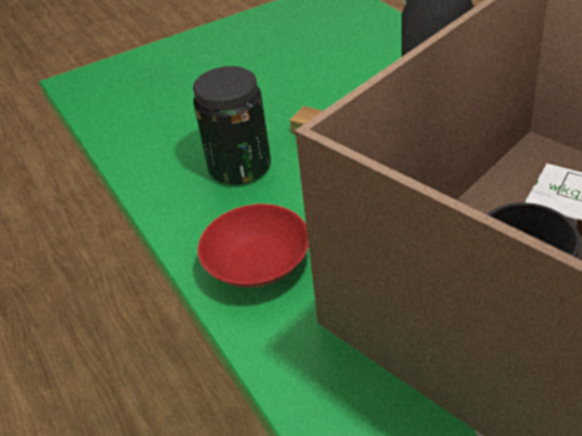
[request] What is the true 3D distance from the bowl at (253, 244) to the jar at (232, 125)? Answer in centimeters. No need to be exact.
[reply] 13 cm
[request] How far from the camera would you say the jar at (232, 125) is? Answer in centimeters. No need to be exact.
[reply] 77 cm
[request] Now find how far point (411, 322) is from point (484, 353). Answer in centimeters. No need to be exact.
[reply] 6 cm
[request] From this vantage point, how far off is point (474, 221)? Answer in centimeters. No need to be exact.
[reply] 44 cm
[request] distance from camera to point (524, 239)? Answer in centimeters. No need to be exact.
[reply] 42 cm
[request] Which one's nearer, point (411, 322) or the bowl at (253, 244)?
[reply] Point (411, 322)
